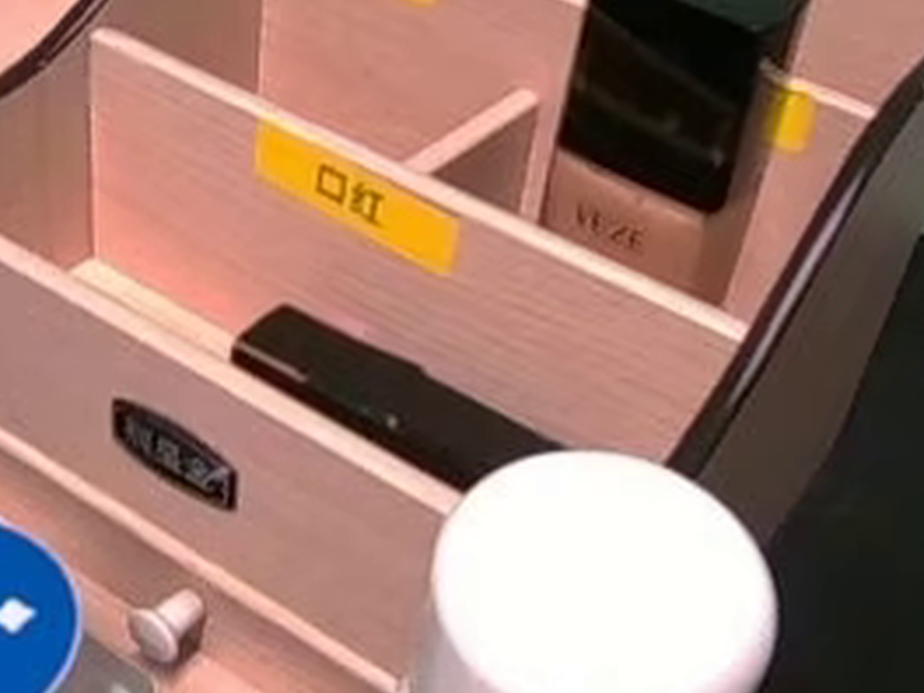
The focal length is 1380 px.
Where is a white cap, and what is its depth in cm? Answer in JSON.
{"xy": [600, 642], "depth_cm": 12.3}
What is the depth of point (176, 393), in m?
0.244
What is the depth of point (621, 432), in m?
0.265
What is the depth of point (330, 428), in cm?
23.1
